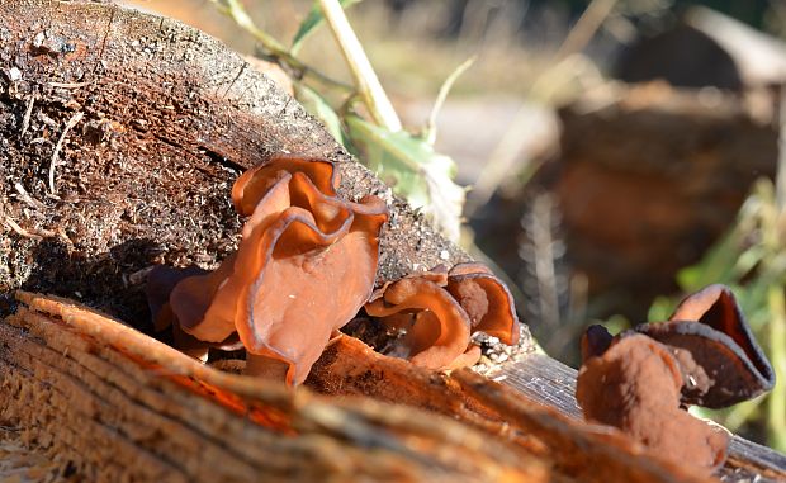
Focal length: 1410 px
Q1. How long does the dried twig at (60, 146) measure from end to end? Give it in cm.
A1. 2.4 cm.

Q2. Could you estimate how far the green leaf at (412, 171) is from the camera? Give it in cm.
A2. 50.6 cm.

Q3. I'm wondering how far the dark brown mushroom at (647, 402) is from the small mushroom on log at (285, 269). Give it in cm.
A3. 10.1 cm.

